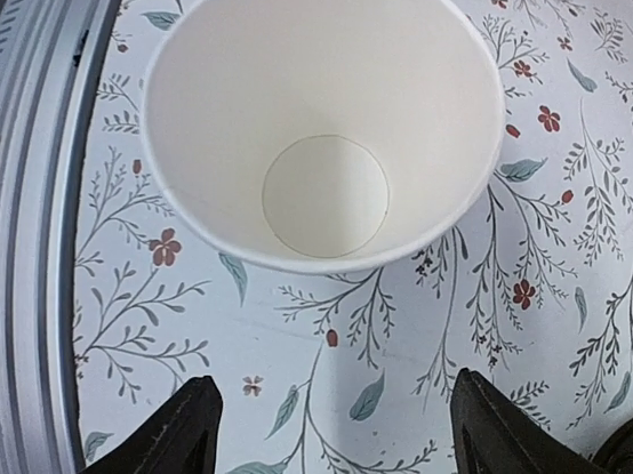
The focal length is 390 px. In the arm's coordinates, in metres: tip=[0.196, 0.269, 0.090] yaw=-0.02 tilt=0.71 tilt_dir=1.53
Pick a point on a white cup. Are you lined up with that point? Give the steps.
White cup: at (322, 122)
Where the gripper would land if it went straight down: (330, 356)
Gap right in the picture ≈ -0.001 m
Gap up in the picture ≈ 0.104 m
Picture right, in the arm's axes = (cos(yaw), sin(yaw)) = (cos(-0.02), sin(-0.02)) = (1.000, -0.020)
Picture up, in the arm's axes = (-sin(yaw), cos(yaw)) = (0.020, 1.000)
Move = gap right × picture right + gap up × picture up = -0.001 × (1.000, -0.020) + 0.104 × (0.020, 1.000) = (0.001, 0.104) m
Goal = tip + move = (0.196, 0.269) + (0.001, 0.104) = (0.197, 0.373) m
Distance to move = √(0.001² + 0.104²) = 0.104 m
Lined up (within 0.02 m)? 0.104 ≥ 0.02, so no
